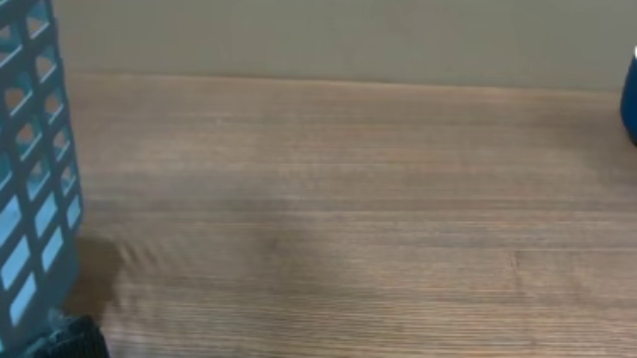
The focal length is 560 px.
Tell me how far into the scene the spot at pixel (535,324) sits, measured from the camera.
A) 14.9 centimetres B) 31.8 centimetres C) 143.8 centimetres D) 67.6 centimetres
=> B) 31.8 centimetres
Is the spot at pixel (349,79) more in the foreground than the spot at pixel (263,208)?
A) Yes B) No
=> B) No
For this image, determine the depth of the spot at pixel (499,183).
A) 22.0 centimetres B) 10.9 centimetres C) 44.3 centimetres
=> C) 44.3 centimetres
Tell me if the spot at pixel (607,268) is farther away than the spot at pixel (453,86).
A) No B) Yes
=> A) No
